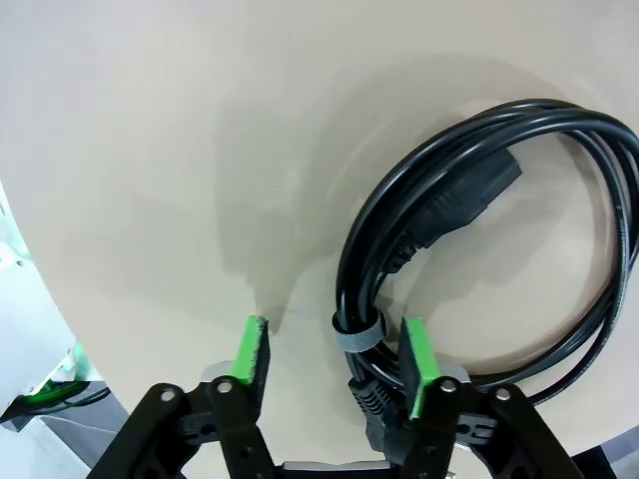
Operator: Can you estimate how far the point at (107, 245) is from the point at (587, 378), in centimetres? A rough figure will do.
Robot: 28 cm
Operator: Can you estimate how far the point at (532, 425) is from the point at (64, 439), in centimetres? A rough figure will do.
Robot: 309 cm
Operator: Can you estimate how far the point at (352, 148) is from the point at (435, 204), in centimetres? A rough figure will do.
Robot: 4 cm
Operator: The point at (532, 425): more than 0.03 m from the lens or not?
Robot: yes
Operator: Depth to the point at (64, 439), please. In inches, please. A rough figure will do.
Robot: 78 in
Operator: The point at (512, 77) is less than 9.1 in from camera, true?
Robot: yes
